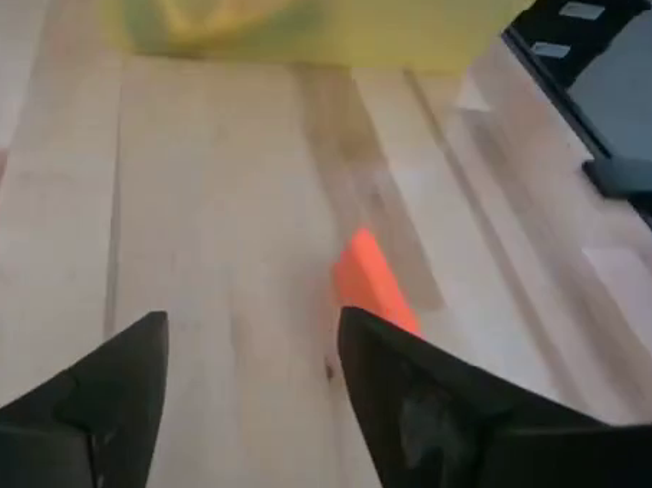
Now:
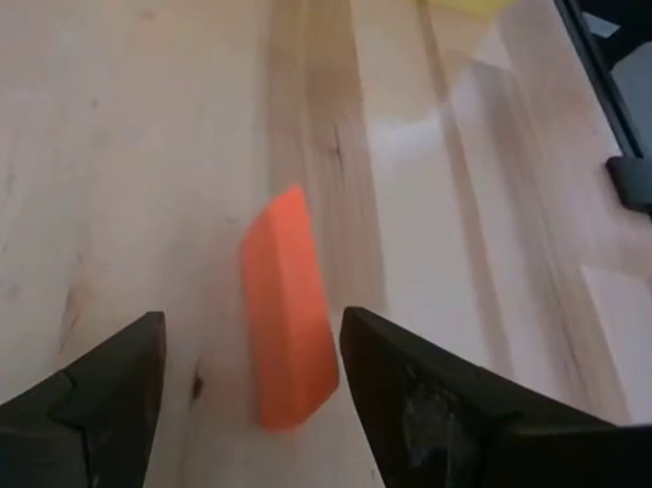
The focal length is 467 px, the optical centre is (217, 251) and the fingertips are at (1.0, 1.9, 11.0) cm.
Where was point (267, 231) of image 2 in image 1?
[354, 262]
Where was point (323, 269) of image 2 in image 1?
[392, 281]
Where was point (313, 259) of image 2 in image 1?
[391, 276]
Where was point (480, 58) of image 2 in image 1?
[462, 105]
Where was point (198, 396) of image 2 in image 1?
[332, 378]
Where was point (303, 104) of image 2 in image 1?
[344, 166]
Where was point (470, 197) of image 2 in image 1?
[481, 210]
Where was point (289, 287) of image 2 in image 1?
[381, 299]
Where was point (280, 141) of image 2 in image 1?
[337, 196]
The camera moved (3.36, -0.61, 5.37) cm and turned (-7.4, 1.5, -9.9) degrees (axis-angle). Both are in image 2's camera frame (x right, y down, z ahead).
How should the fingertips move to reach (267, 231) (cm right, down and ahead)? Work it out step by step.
Match in image 1: (354, 262)
Lens distortion: small
Without the rotation = (354, 262) rotated by (7.4, -1.5, 9.9) degrees = (342, 224)
Parallax in x = 342 - 267 = 75 px
Pixels from centre = 342 - 217 = 125 px
Depth = (focal length × move right - pixels from centre × move ahead) / parallax = (467 × 3.36 - 125 × 5.37) / 75 = (1569.12 - 671.25) / 75 = 897.87 / 75 = 12.0 cm
Right of the camera = (x - centre x) × depth / focal length = (267 - 217) × 12.0 / 467 = 1.3 cm
Down from the camera = (y - centre y) × depth / focal length = (231 - 251) × 12.0 / 467 = -0.5 cm
From the fingertips = (right, down, depth) - fingertips = (1.3, -0.5, 12.0) - (1.0, 1.9, 11.0) = (0.3, -2.4, 1.0) cm
Would closing now pinch that exact spot? no
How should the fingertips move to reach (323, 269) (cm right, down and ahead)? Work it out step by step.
Match in image 1: (392, 281)
Lens distortion: small
Without the rotation = (392, 281) rotated by (7.4, -1.5, 9.9) degrees = (375, 249)
Parallax in x = 375 - 323 = 52 px
Pixels from centre = 375 - 217 = 158 px
Depth = (focal length × move right - pixels from centre × move ahead) / parallax = (467 × 3.36 - 158 × 5.37) / 52 = (1569.12 - 848.46) / 52 = 720.66 / 52 = 13.9 cm
Right of the camera = (x - centre x) × depth / focal length = (323 - 217) × 13.9 / 467 = 3.2 cm
Down from the camera = (y - centre y) × depth / focal length = (269 - 251) × 13.9 / 467 = 0.5 cm
From the fingertips = (right, down, depth) - fingertips = (3.2, 0.5, 13.9) - (1.0, 1.9, 11.0) = (2.2, -1.4, 2.9) cm
Would closing now pinch that exact spot? no
